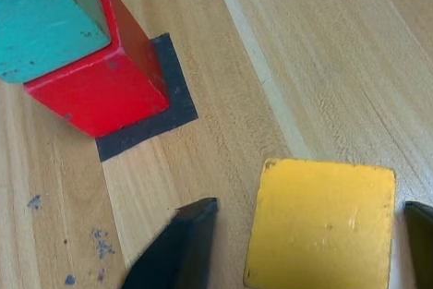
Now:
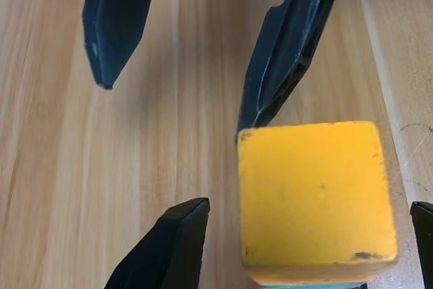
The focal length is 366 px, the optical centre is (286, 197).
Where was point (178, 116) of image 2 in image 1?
out of view
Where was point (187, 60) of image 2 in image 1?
out of view
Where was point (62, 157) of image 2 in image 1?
out of view
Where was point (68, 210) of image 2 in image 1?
out of view
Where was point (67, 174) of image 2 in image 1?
out of view
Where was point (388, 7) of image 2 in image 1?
out of view
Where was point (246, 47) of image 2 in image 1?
out of view
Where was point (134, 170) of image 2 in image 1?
out of view
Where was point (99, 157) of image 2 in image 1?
out of view
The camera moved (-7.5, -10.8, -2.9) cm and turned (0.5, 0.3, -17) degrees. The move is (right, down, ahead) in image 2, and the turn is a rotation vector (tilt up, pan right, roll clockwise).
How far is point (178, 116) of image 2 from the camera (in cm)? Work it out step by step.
Same point in image 1: out of view, so can't triangulate
Estimated depth ~ 24.4 cm
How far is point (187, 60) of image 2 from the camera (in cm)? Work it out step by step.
Same point in image 1: out of view, so can't triangulate
Estimated depth ~ 26.0 cm
